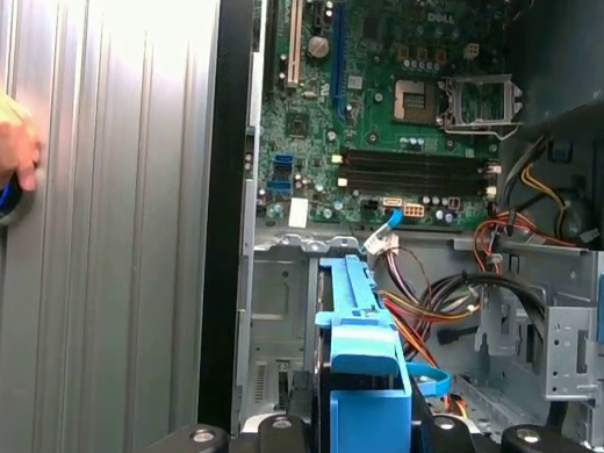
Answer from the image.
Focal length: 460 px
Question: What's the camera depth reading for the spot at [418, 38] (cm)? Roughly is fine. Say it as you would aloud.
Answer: Forty-three centimetres

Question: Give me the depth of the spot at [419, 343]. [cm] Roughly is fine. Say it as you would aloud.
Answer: Thirty-seven centimetres

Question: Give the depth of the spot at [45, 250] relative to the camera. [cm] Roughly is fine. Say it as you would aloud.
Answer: Forty-three centimetres

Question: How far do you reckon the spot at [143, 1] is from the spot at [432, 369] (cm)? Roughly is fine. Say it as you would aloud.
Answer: Forty-one centimetres

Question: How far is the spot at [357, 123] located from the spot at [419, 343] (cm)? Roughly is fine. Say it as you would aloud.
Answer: Twenty centimetres

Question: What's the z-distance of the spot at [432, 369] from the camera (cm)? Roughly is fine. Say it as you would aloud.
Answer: Thirty-one centimetres

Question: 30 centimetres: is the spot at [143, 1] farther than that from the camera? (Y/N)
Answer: Y

